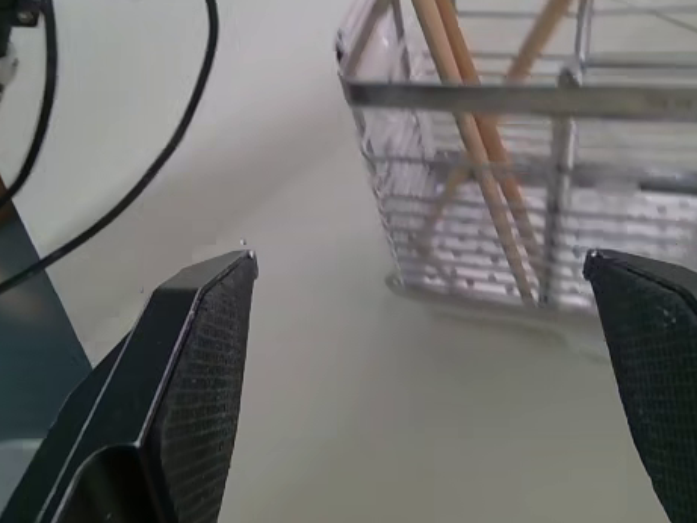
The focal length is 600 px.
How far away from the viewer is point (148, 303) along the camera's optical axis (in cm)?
7.5

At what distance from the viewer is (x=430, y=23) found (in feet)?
0.704

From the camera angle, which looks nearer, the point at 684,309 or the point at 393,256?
the point at 684,309

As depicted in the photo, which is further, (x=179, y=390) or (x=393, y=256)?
(x=393, y=256)

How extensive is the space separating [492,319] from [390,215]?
76mm

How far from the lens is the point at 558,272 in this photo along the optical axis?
0.234 metres

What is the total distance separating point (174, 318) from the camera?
0.235 feet

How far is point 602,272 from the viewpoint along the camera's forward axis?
0.098 m

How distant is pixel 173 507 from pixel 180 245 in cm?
28.3

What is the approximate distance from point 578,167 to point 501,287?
0.084 m

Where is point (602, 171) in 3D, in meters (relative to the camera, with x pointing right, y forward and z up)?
(0.077, 0.182, 0.027)

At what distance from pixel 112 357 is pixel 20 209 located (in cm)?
36.6

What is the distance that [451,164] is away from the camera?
20.1 centimetres

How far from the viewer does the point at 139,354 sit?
0.219ft

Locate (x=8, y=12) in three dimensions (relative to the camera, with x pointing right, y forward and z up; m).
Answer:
(-0.141, 0.234, 0.103)

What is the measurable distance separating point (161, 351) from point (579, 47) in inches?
8.40

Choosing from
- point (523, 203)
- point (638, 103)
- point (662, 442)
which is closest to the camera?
point (662, 442)

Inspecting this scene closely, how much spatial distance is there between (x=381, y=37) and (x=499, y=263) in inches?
3.91

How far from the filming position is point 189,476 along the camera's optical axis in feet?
0.222

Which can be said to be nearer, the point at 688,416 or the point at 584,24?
the point at 688,416

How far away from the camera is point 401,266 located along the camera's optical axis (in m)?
0.263

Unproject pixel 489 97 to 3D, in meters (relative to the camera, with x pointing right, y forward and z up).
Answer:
(0.039, 0.162, 0.045)

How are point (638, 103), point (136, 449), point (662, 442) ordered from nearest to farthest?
point (136, 449)
point (662, 442)
point (638, 103)
